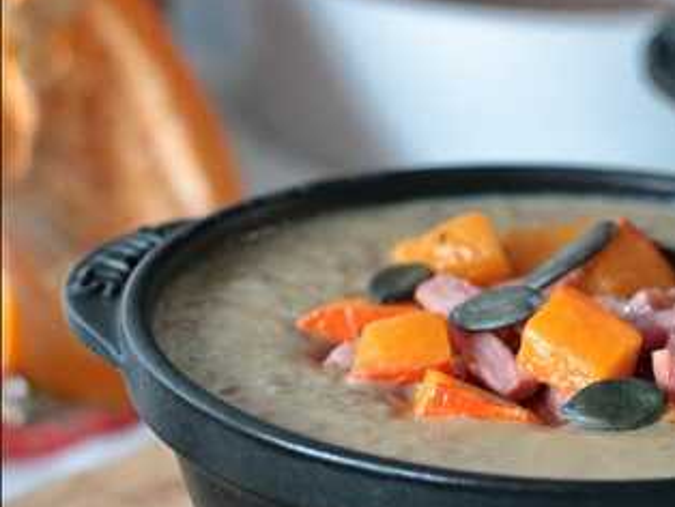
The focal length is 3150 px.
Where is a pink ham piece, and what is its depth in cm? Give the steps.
Position in the image: (493, 364)
Opposite edges: (452, 329), (532, 394)
Size in pixels = √((532 − 452)² + (394 − 329)²) = 103 px
True size ≈ 1.4 cm
Distance = focal length × true size / size in pixels = 3150 × 1.4 / 103 = 42.8 cm
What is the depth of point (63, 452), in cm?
56.0
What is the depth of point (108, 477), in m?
0.532
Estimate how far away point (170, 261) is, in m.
0.463
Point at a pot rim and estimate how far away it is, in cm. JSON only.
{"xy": [534, 185], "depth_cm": 50.6}
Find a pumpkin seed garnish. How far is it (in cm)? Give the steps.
Position in the image: (615, 404)
Opposite edges: (562, 409), (663, 400)
Size in pixels = √((663 − 562)² + (409 − 400)²) = 101 px
True size ≈ 1.4 cm
Distance = focal length × true size / size in pixels = 3150 × 1.4 / 101 = 43.7 cm
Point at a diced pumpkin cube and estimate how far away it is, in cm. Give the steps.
Position in the image: (465, 400)
Opposite edges: (415, 389), (536, 417)
Size in pixels = √((536 − 415)² + (417 − 389)²) = 124 px
True size ≈ 1.7 cm
Distance = focal length × true size / size in pixels = 3150 × 1.7 / 124 = 43.2 cm
